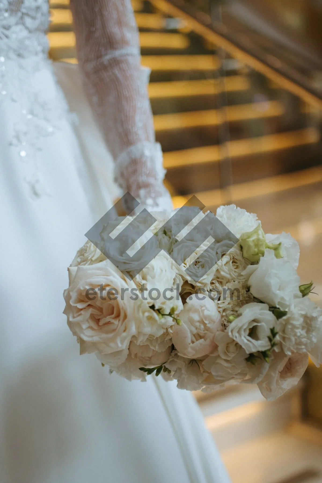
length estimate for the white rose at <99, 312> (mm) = 93
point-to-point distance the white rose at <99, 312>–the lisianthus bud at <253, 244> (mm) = 165
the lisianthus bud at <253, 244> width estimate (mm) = 25
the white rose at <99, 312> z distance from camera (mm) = 483
